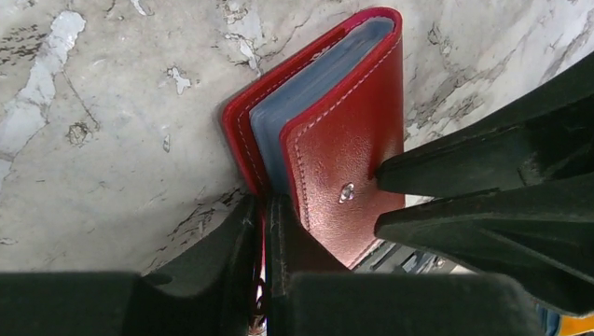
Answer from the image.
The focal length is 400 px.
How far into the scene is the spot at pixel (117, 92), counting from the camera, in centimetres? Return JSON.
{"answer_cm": 10.1}

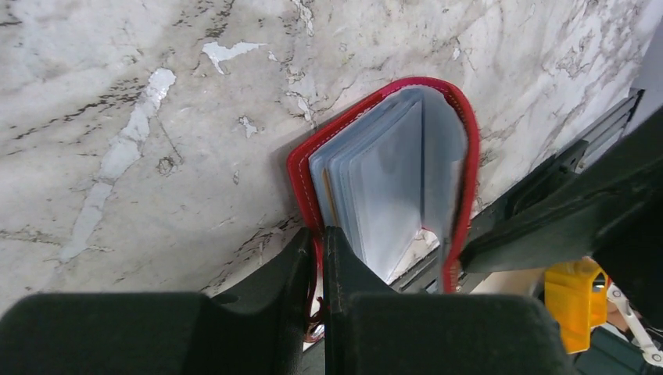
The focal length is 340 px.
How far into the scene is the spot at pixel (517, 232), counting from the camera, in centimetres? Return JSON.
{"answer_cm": 13.5}

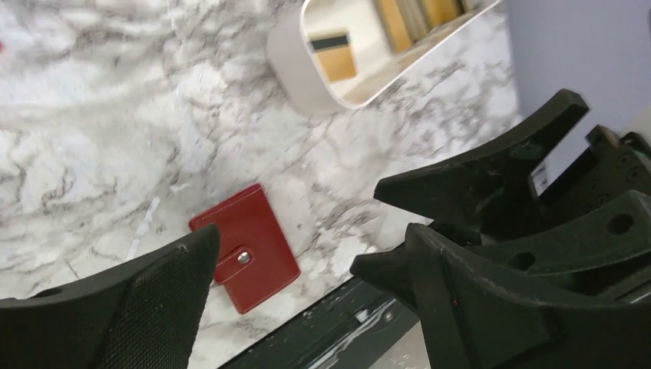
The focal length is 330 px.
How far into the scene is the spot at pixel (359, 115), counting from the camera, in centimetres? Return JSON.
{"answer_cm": 40.5}

